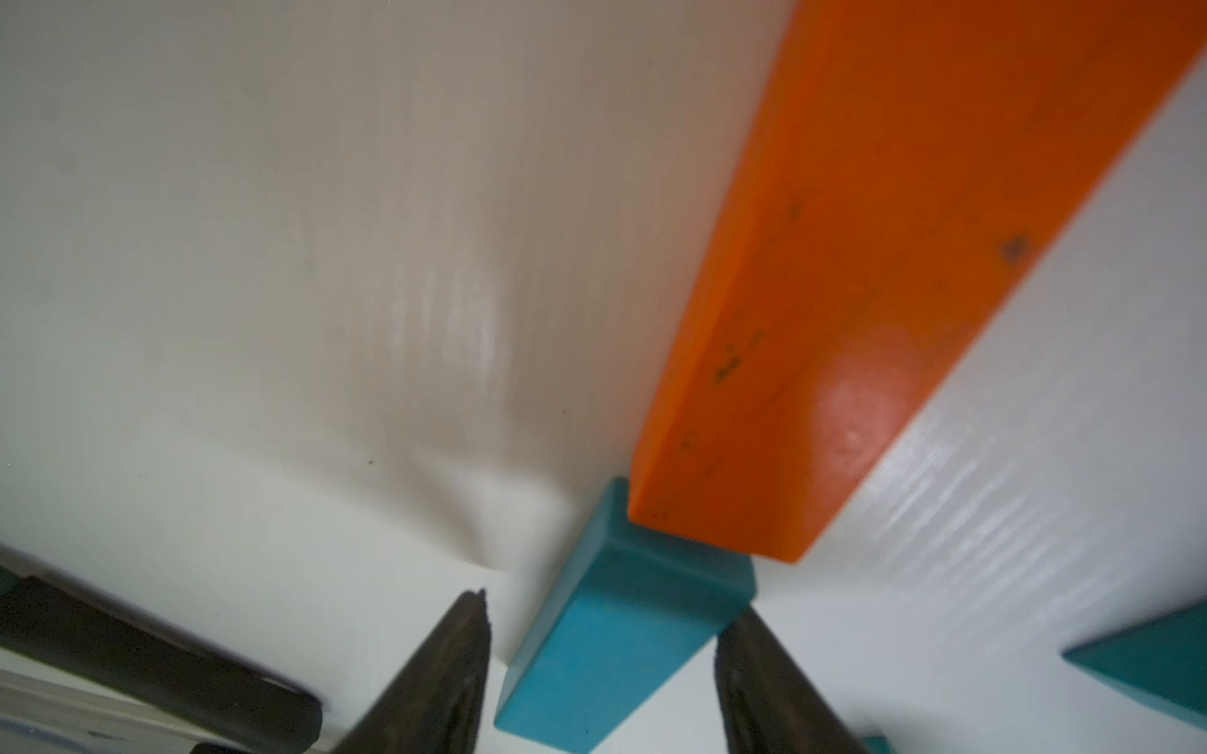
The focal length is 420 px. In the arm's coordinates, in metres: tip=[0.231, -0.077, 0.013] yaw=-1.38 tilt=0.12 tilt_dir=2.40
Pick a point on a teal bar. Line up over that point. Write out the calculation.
Teal bar: pixel (622, 654)
Going straight down, the gripper lands at: (602, 613)
Error right in the image ≈ 0.005 m
Error up in the image ≈ -0.002 m
Image right, in the arm's axes = (cos(yaw), sin(yaw)) = (cos(-1.38), sin(-1.38)) = (0.190, -0.982)
Image up, in the arm's axes = (-sin(yaw), cos(yaw)) = (0.982, 0.190)
Move = error right × image right + error up × image up = 0.005 × (0.190, -0.982) + (-0.002) × (0.982, 0.190) = (-0.001, -0.005) m
New position = tip + move = (0.231, -0.077) + (-0.001, -0.005) = (0.230, -0.082) m
Length of the move = √((-0.001)² + (-0.005)²) = 0.005 m
Lined up before moving (within 0.02 m)? 0.005 < 0.02, so yes
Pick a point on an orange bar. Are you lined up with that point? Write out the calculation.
Orange bar: pixel (849, 293)
Going straight down, the gripper lands at: (602, 613)
Error right in the image ≈ 0.028 m
Error up in the image ≈ 0.076 m
Image right, in the arm's axes = (cos(yaw), sin(yaw)) = (cos(-1.38), sin(-1.38)) = (0.190, -0.982)
Image up, in the arm's axes = (-sin(yaw), cos(yaw)) = (0.982, 0.190)
Move = error right × image right + error up × image up = 0.028 × (0.190, -0.982) + 0.076 × (0.982, 0.190) = (0.080, -0.013) m
New position = tip + move = (0.231, -0.077) + (0.080, -0.013) = (0.311, -0.090) m
Length of the move = √(0.080² + (-0.013)²) = 0.081 m
Lined up (within 0.02 m)? 0.081 ≥ 0.02, so no
